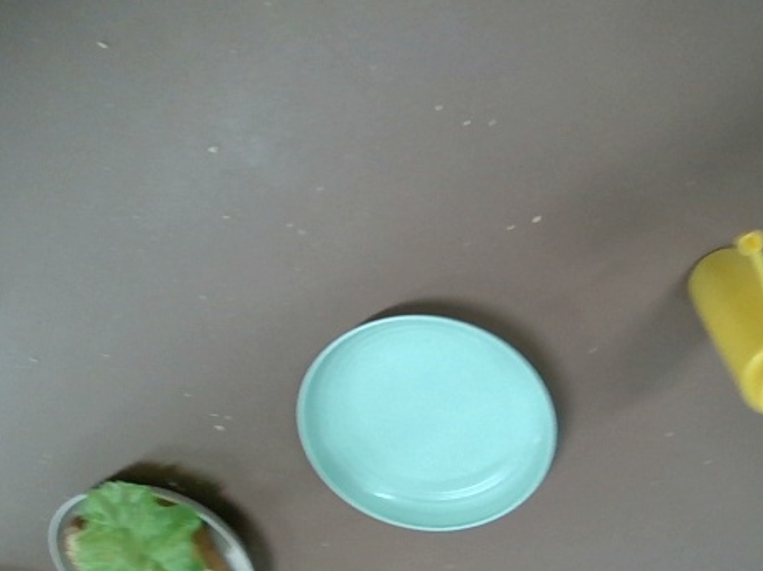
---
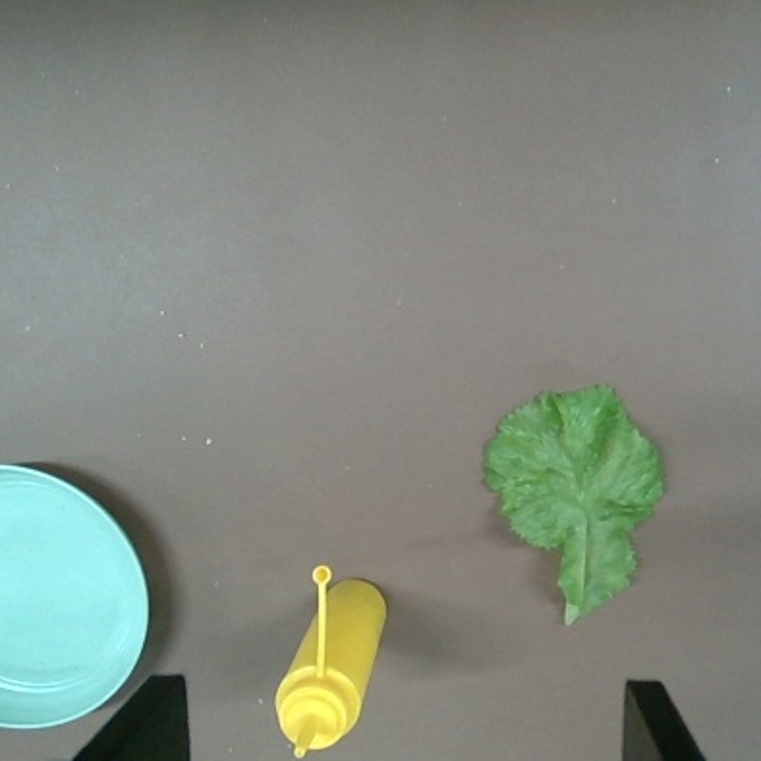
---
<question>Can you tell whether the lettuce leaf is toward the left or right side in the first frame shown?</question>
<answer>left</answer>
